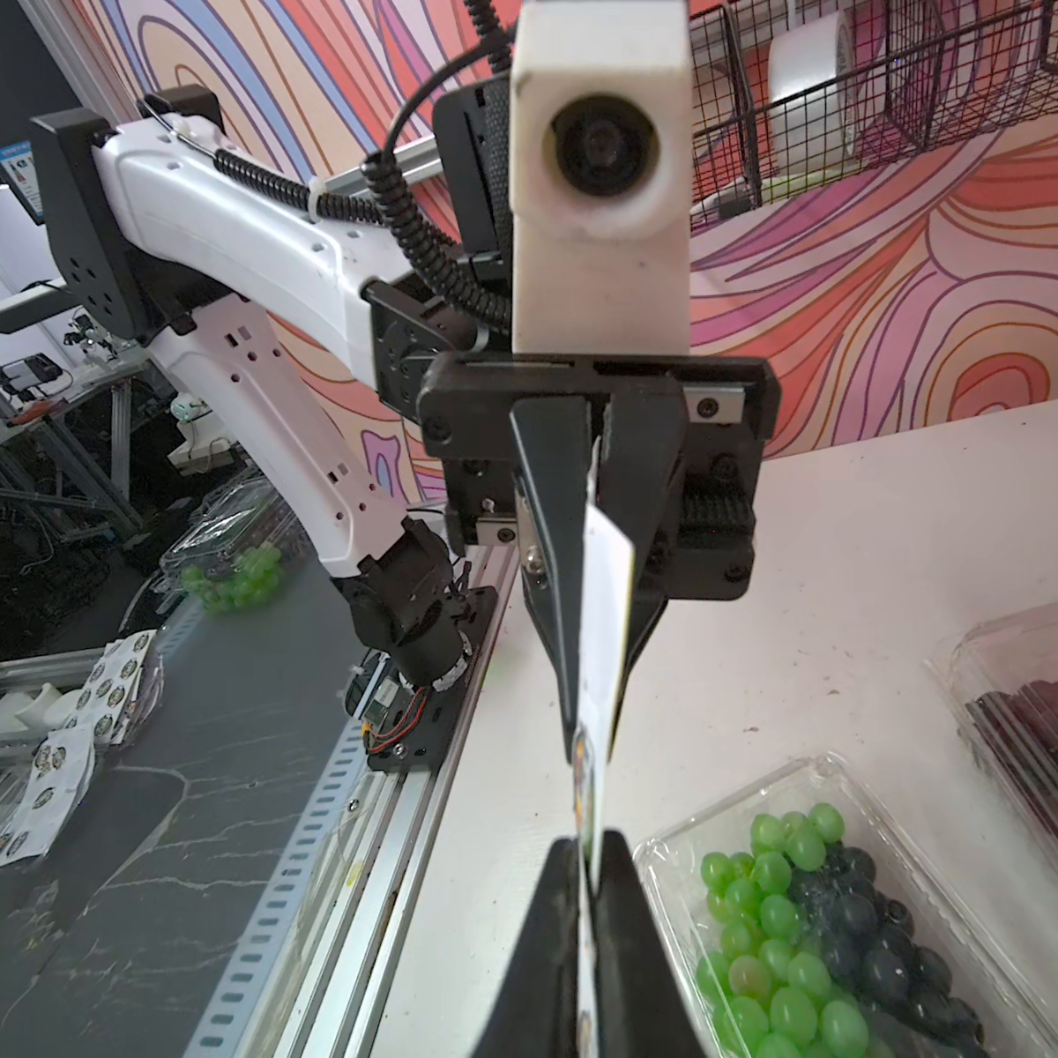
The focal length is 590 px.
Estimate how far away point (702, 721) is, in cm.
44.4
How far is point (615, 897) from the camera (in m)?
0.078
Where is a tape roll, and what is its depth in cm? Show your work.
Position in the image: (811, 53)
Edge pixels: (769, 92), (853, 92)
Size in the image = 853 - 769 = 84 px
Actual size ≈ 5.8 cm
Distance from the camera = focal length * actual size / size in the image = 590 * 5.8 / 84 = 40.7 cm
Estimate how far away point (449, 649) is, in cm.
53.9
